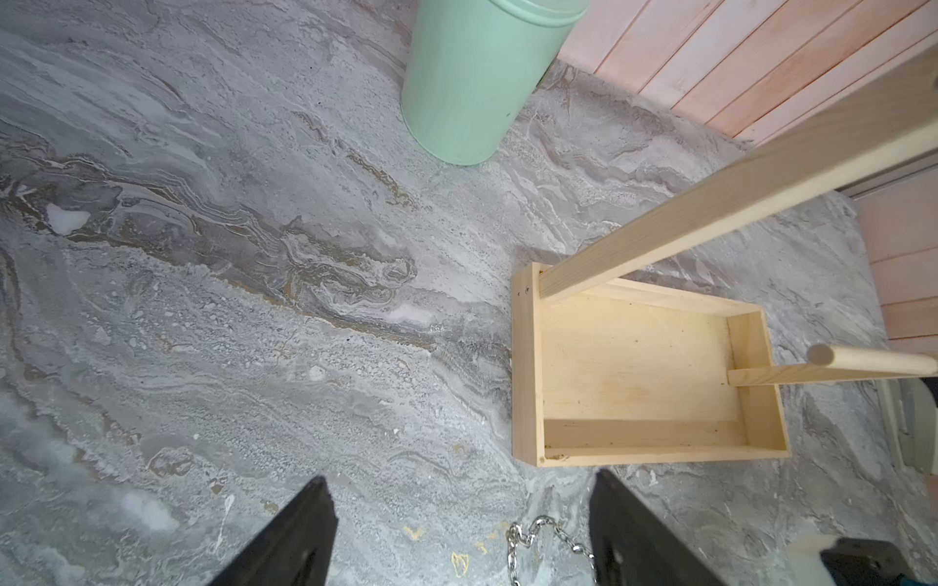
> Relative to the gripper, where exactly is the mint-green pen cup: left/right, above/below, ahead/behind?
right 15 millimeters, up 129 millimeters, forward 191 millimeters
